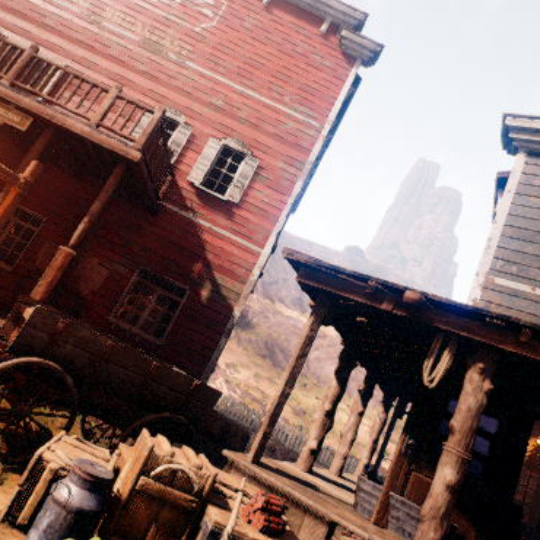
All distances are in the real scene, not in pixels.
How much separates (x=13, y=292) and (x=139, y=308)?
10.7m

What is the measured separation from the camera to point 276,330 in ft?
165

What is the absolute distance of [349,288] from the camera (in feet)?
20.6

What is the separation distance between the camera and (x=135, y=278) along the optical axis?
11427 millimetres

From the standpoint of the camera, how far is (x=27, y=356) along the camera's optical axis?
5.33m

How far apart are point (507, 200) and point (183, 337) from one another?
24.7ft

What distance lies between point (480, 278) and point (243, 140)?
736cm

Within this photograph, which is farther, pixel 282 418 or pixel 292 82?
pixel 282 418

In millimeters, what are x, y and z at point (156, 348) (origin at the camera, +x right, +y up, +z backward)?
(-2704, -1831, -11192)

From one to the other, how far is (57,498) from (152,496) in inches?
29.7

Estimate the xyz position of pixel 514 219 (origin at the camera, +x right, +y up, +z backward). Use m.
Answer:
(4.15, 0.88, -7.98)

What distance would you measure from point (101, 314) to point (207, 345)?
265cm

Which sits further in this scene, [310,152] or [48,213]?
[310,152]

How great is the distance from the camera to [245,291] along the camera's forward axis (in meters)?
11.7

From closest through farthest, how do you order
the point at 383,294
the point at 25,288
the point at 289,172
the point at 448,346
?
the point at 448,346 → the point at 383,294 → the point at 25,288 → the point at 289,172

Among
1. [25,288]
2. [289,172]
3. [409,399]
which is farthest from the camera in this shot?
[409,399]

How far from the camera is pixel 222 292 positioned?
11.6m

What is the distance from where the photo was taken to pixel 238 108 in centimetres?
1274

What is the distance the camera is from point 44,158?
11.6 metres

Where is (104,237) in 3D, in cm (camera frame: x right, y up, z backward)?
(-415, 84, -1158)

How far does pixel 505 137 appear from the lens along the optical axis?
867cm

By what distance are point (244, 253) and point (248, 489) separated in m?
7.09

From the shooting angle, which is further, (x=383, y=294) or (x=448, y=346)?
(x=383, y=294)
